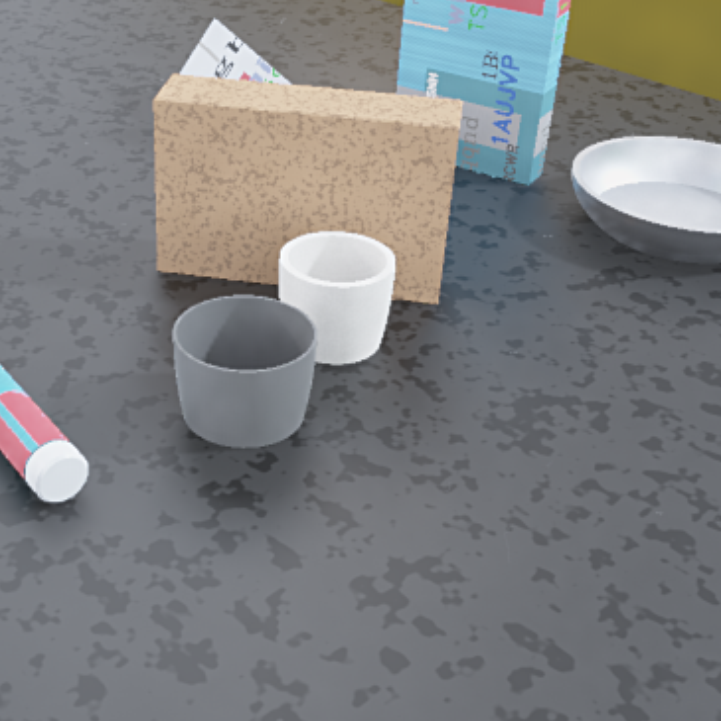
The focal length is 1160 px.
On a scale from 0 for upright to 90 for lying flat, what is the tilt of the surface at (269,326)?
About 3°

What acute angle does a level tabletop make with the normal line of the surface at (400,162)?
About 0°

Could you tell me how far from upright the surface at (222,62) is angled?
About 35°

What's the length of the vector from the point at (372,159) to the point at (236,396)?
About 122 mm

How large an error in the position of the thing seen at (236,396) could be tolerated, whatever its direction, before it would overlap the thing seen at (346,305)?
About 14 mm

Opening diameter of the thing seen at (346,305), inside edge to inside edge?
About 37 mm

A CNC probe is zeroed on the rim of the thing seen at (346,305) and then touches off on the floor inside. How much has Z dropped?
About 32 mm

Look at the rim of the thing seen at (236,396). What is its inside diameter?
About 46 mm

